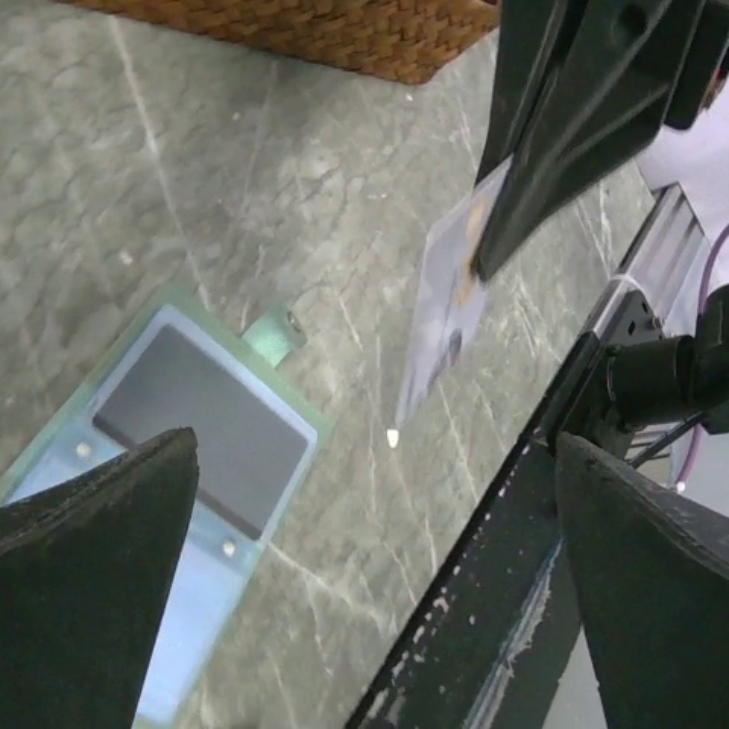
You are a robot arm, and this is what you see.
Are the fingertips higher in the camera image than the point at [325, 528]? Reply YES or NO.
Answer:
YES
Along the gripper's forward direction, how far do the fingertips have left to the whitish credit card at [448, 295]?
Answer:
0.06 meters
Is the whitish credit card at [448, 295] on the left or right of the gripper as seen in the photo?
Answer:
right
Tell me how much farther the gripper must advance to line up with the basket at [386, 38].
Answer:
0.28 meters
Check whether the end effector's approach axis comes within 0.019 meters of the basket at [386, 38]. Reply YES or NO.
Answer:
NO
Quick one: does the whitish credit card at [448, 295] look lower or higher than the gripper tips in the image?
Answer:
higher
